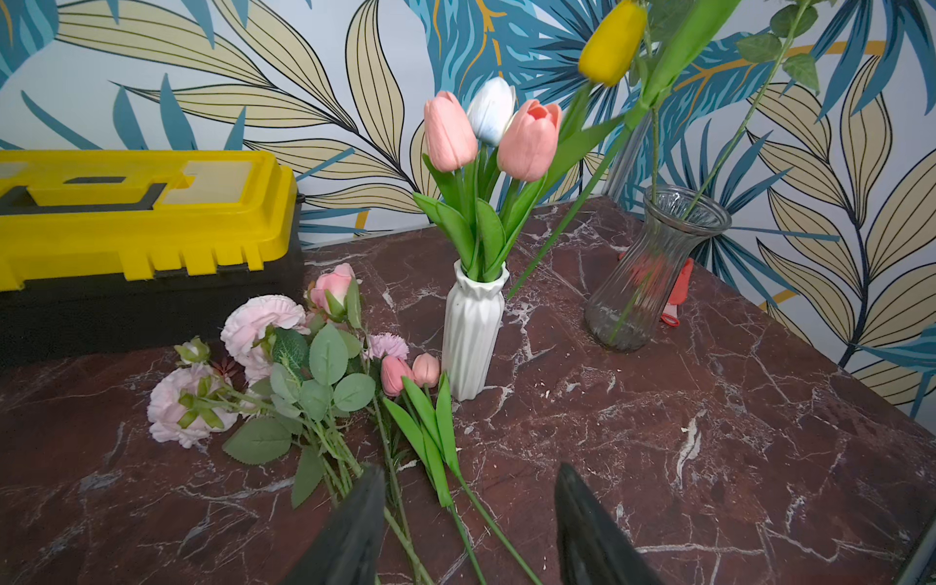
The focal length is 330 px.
- The yellow tulip at pixel (612, 41) is on the left or the right of the end effector?
- Looks like right.
- The white tulip at pixel (491, 108) is the target. How far do I shift sideways and vertically to align?
- About 1.8cm to the right and 9.2cm up.
- Does the robot need to move its hand up or down, as its camera sees things, to point at the yellow tulip at pixel (612, 41)?
- Up from the camera's view.
- How much distance separates the camera from the yellow tulip at pixel (612, 41)?
- The camera is 21.2cm from the yellow tulip at pixel (612, 41).
- how far ahead of the gripper tips is the white tulip at pixel (491, 108) along its axis
- 20.4cm in the pointing direction.
